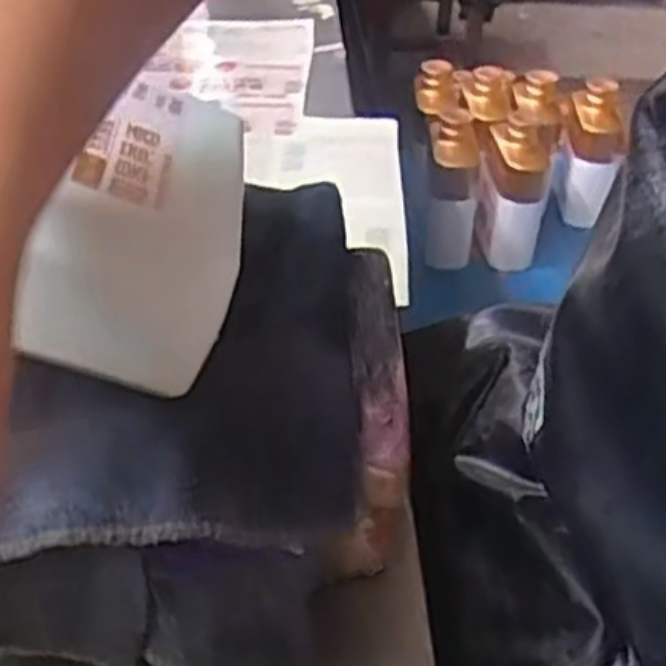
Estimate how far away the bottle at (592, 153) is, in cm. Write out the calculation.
Edges: (600, 78), (584, 229)
True size ≈ 19.4 cm
Size in the image = sqrt((600 - 584)^2 + (229 - 78)^2) = 152 px
Focal length ≈ 930 px
Depth = focal length * true size / size in the image = 930 * 19.4 / 152 = 118.7 cm
